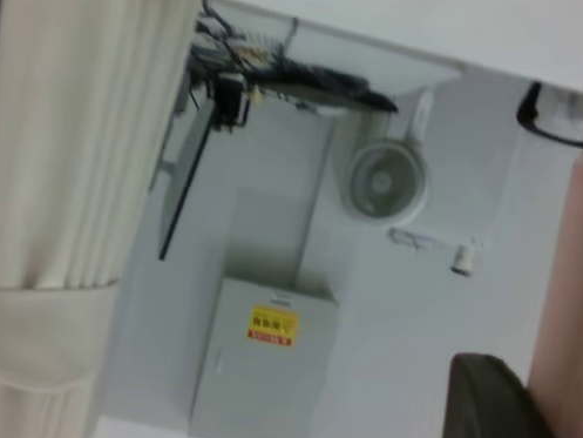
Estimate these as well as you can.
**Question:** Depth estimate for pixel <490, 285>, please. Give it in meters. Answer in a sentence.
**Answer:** The camera is 3.08 m from pixel <490, 285>.

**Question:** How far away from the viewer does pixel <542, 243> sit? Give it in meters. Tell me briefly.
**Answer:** Roughly 3.05 m from the viewpoint.

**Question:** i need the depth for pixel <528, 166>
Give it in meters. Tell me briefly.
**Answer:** About 3.00 m.

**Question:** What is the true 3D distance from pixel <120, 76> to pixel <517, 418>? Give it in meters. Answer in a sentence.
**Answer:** I get 0.63 m.

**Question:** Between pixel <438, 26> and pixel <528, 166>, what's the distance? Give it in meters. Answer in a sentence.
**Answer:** My estimate is 2.57 m.

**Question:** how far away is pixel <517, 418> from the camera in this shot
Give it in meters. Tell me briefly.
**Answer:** 0.10 m or so.

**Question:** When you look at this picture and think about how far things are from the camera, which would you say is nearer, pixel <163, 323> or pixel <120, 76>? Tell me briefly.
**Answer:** Pixel <120, 76>, I think.

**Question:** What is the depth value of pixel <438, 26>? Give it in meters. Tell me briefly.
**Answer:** Roughly 0.58 m from the viewpoint.

